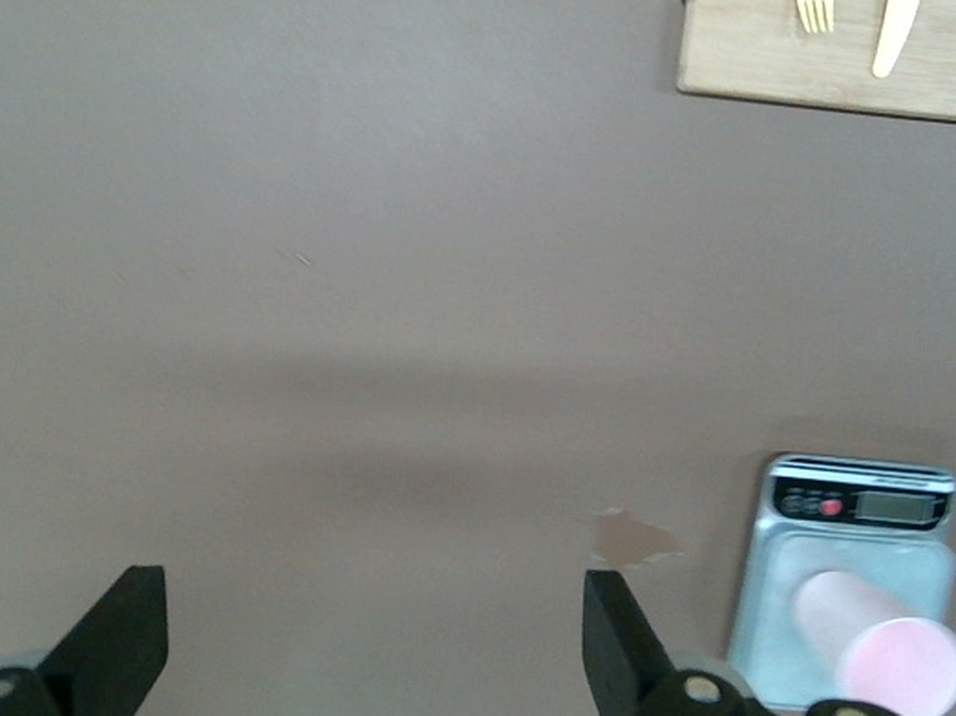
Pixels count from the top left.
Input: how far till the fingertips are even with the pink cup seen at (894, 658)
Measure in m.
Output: 0.266 metres.
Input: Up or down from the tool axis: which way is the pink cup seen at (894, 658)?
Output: Down.
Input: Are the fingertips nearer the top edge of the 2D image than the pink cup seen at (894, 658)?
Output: Yes.
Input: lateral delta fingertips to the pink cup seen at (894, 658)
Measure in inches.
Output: Right: 12.1 inches.
